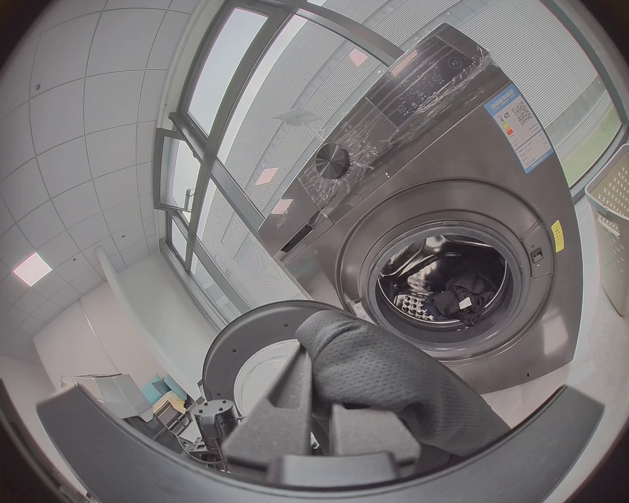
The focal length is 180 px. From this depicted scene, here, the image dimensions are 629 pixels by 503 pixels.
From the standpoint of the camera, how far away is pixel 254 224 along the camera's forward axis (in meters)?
1.451

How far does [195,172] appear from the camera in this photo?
1755 millimetres

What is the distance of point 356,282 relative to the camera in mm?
391

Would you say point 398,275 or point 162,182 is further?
point 162,182

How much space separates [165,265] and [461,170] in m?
4.637

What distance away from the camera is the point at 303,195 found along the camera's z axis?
0.337 metres

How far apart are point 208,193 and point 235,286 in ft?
4.534

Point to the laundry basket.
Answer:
[620, 223]

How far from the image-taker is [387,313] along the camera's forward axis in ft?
1.333

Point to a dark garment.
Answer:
(385, 375)

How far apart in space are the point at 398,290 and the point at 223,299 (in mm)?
3094

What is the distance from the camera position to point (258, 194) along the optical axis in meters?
1.485

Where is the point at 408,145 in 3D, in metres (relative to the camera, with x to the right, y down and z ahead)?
(0.131, -0.148, 0.207)

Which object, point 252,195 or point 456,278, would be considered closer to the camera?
point 456,278

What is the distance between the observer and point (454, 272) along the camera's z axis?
18.05 inches

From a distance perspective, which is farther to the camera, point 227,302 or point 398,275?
point 227,302

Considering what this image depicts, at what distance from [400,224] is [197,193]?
230.1cm

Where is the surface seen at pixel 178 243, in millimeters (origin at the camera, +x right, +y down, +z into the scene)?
(-2722, -150, 3031)

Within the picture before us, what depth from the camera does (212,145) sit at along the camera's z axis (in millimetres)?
1414
